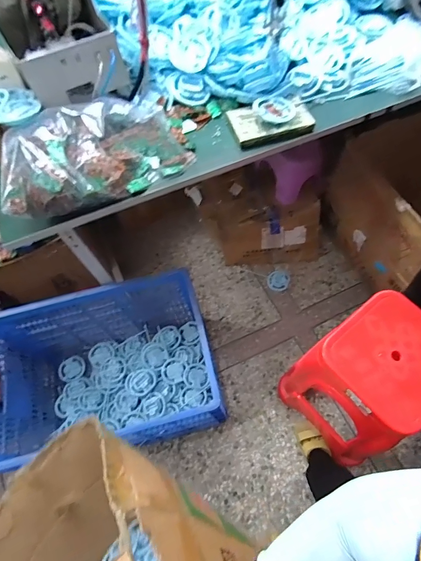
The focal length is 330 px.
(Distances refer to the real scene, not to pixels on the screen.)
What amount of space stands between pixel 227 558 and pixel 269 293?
1.124 m

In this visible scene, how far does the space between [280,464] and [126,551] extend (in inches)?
34.20

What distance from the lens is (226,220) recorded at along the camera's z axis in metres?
1.524

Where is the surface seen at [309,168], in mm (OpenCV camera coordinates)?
(441, -478, 1449)

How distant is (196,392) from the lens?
1.275m

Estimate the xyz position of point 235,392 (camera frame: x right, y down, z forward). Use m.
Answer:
(0.111, 0.474, 1.311)

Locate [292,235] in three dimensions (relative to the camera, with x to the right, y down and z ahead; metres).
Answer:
(0.393, -0.201, 1.527)

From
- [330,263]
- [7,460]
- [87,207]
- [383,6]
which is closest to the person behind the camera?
[87,207]

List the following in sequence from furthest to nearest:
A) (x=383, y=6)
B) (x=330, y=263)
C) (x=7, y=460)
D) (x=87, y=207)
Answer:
(x=330, y=263), (x=383, y=6), (x=7, y=460), (x=87, y=207)

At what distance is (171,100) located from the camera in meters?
0.955

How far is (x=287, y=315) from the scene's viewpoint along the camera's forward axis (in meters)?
1.433

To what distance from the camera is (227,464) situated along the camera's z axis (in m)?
1.165

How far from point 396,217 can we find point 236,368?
33.11 inches

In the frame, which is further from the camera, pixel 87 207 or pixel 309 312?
pixel 309 312

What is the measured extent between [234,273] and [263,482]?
91.8 centimetres

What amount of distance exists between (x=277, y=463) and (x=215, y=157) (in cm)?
107.1

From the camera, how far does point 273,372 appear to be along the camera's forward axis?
1326mm

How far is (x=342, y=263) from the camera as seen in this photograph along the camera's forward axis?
5.231 ft

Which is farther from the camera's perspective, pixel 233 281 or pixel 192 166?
pixel 233 281

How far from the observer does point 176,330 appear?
55.90 inches

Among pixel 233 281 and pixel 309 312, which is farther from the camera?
pixel 233 281

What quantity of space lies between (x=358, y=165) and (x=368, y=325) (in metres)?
0.671

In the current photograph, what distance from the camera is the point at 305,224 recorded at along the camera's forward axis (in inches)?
58.81
